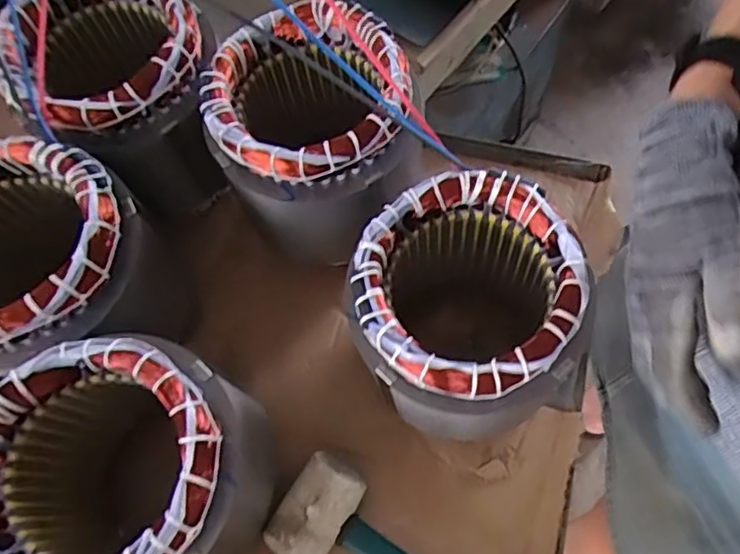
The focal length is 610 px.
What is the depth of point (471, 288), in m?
0.350
